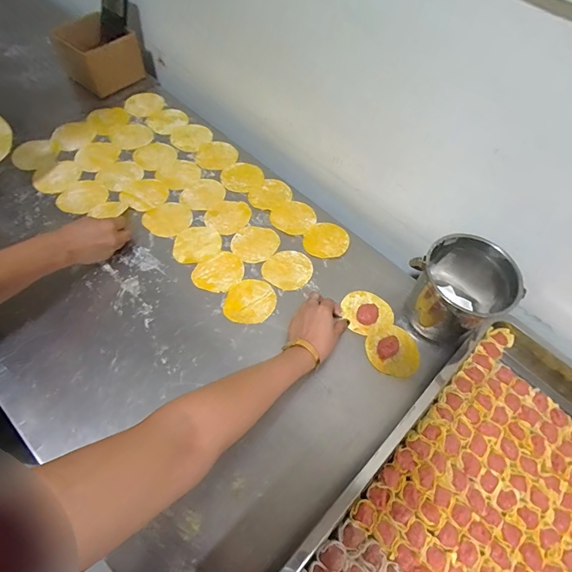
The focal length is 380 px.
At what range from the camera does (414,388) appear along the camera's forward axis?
1.878ft

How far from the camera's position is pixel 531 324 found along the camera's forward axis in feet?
1.948

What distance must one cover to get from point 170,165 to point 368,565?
2.312 ft

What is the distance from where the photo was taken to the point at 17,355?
547 mm

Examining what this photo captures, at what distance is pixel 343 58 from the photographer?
0.769m

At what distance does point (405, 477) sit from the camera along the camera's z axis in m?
0.479

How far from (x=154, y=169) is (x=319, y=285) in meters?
0.387

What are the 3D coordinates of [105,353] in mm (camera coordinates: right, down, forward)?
(-265, 100, 554)

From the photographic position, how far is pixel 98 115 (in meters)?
0.748

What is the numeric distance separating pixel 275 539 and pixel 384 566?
0.132m

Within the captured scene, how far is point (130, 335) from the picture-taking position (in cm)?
57.1

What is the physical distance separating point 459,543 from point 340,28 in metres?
0.888

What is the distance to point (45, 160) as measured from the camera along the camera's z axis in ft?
2.414

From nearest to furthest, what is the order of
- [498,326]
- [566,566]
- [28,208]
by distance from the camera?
[566,566]
[498,326]
[28,208]

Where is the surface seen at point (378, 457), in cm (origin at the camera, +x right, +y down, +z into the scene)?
(11.6, 21.6, 47.4)

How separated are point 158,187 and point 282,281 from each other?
0.982 ft

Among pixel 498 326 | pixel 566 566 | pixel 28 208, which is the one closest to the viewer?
pixel 566 566

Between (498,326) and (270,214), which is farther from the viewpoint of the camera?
(270,214)

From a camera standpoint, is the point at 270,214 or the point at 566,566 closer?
the point at 566,566

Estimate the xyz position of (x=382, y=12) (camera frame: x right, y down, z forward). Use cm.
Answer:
(18.0, -51.2, 70.6)

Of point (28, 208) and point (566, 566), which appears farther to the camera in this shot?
point (28, 208)

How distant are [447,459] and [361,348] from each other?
188mm

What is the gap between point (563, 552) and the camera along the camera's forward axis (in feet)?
1.472
